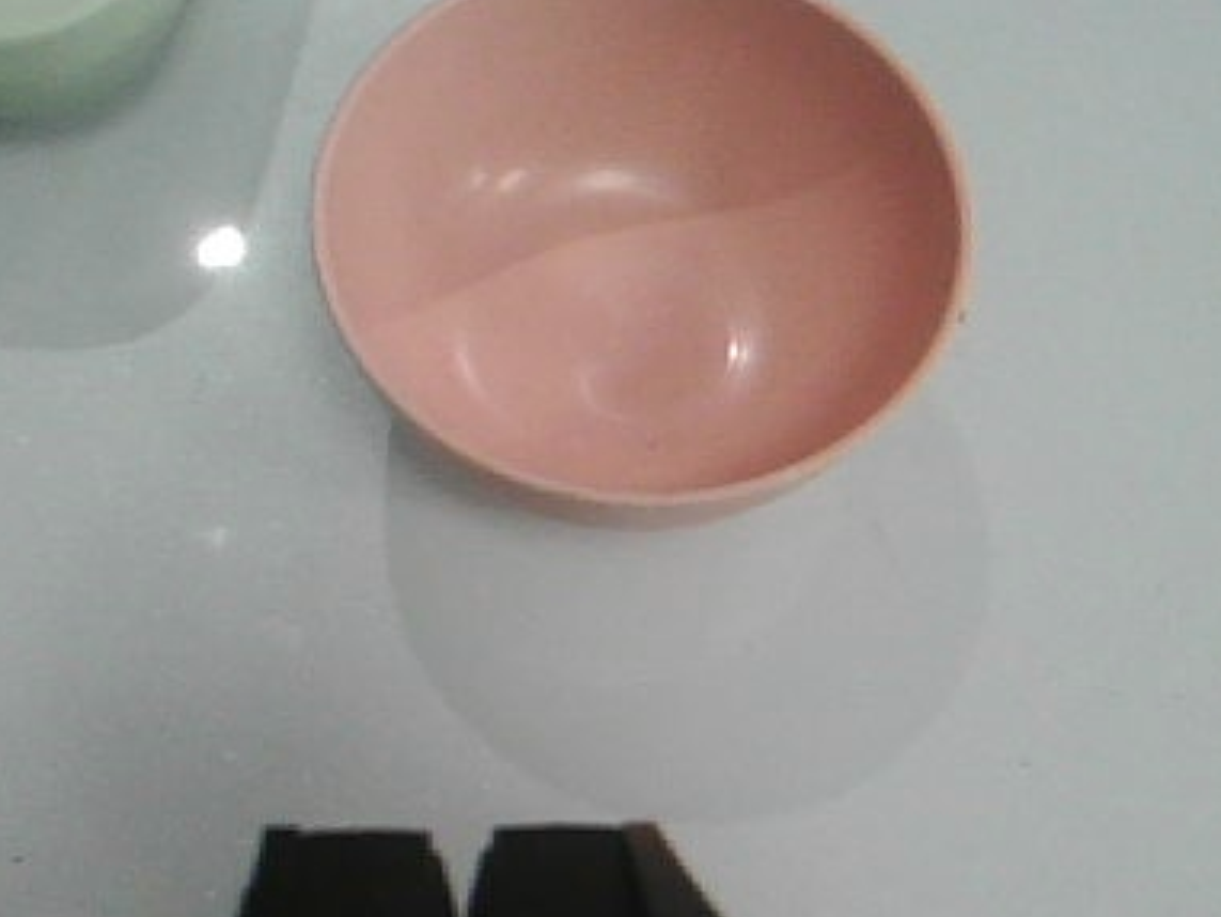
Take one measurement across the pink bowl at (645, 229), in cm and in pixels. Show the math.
Real size ~ 13.4 cm
Edges: (315, 227), (966, 227)
Size in pixels = 966 - 315 = 651 px
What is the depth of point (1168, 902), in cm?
32.5
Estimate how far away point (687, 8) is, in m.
0.349
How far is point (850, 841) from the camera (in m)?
0.331
